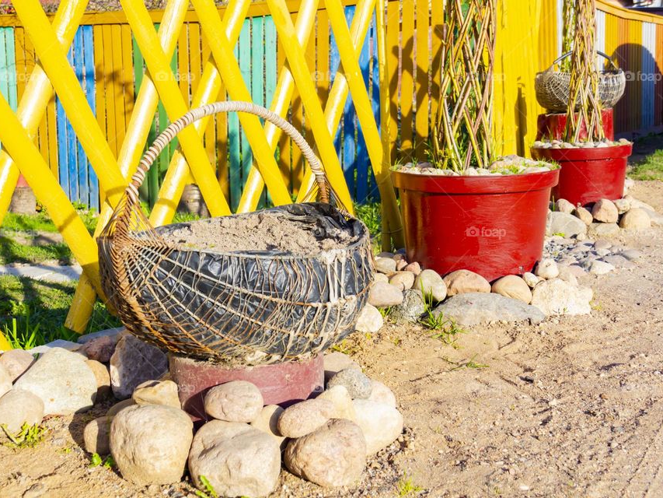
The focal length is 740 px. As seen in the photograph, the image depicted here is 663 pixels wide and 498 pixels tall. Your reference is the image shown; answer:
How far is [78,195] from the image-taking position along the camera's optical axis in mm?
7610

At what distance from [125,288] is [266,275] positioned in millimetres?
423

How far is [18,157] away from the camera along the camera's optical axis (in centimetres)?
300

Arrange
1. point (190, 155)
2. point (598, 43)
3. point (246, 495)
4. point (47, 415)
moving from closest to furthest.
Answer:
point (246, 495) → point (47, 415) → point (190, 155) → point (598, 43)

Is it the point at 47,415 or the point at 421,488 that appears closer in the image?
the point at 421,488

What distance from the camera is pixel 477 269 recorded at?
413cm

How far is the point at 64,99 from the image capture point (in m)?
3.11

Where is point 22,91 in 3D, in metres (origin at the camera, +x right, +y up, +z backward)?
(-3.19, 1.62, -7.61)

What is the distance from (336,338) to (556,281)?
6.39 feet

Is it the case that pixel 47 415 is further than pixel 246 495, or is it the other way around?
pixel 47 415

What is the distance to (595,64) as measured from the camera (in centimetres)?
657

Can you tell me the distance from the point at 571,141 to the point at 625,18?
708cm

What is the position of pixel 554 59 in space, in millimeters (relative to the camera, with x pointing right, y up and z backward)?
(2282, 1936, -7672)

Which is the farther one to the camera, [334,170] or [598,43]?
[598,43]

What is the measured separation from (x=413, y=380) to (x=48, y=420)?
143 cm

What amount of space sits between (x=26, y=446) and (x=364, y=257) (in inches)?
50.8

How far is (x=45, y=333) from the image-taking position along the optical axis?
3617mm

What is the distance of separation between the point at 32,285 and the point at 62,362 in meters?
2.07

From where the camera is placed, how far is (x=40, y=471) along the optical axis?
7.54 feet

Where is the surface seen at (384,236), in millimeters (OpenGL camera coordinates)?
(351, 80, -4962)

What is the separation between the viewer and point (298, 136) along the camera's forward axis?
277cm

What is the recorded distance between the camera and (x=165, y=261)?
223 cm

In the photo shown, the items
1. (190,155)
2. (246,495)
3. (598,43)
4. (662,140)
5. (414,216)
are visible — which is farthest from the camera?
(662,140)
